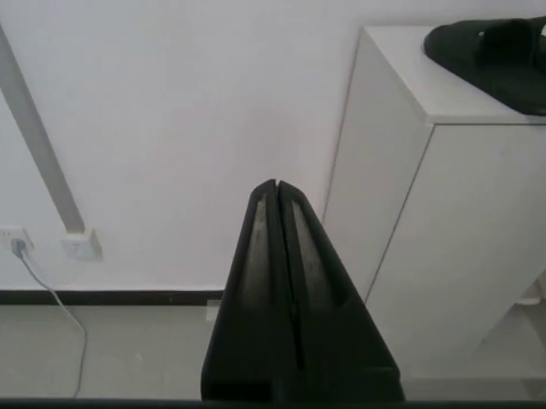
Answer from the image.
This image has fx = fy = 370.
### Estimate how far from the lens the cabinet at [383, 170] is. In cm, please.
44.8 cm.

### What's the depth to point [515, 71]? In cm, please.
37.8 cm.

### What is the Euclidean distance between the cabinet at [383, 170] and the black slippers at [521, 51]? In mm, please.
171 mm.

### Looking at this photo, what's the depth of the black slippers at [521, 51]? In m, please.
0.384 m.

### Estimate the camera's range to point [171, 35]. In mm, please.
516 mm.

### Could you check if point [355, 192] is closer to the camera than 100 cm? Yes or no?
Yes.

